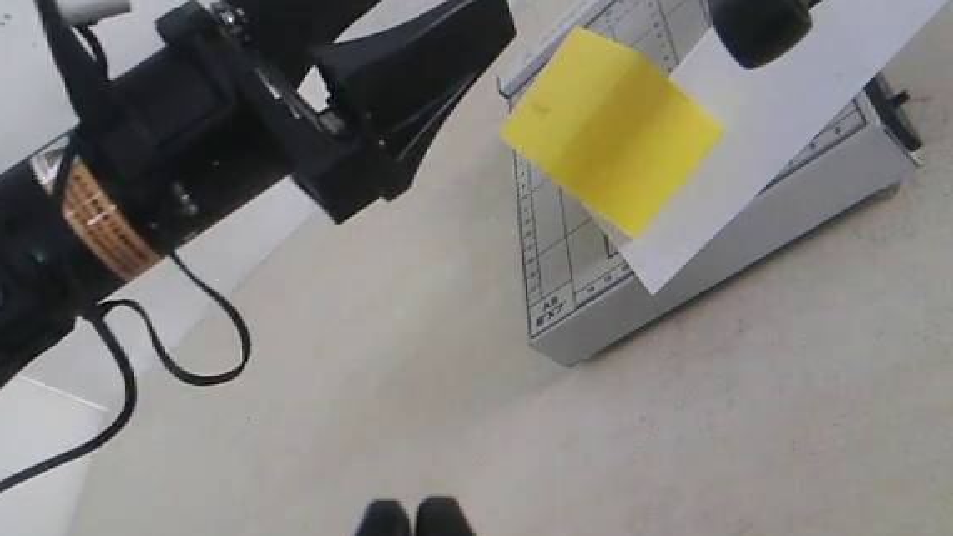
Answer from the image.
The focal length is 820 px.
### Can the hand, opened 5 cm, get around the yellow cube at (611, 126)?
no

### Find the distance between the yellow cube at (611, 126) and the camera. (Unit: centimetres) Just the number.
35.1

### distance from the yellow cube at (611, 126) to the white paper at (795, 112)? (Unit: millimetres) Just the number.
72

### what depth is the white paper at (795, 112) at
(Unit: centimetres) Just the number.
33.8

